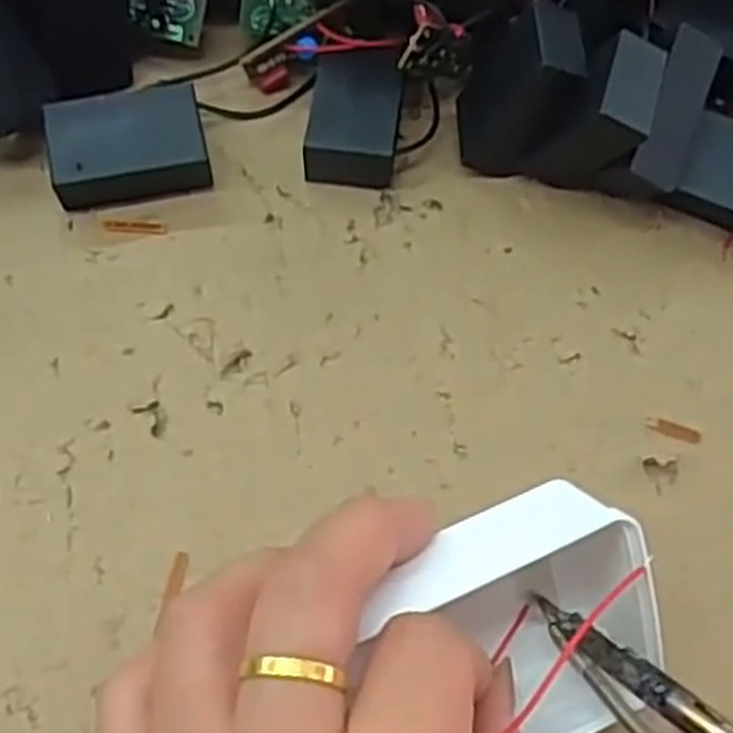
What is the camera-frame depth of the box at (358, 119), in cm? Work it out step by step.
Edge pixels: (354, 52), (355, 186)
Actual span parallel to the image plane ≈ 4.4 cm
Apparent span = √((355 − 354)² + (186 − 52)²) = 134 px
Focal length ≈ 940 px
Depth = focal length × actual span / apparent span = 940 × 4.4 / 134 = 30.9 cm
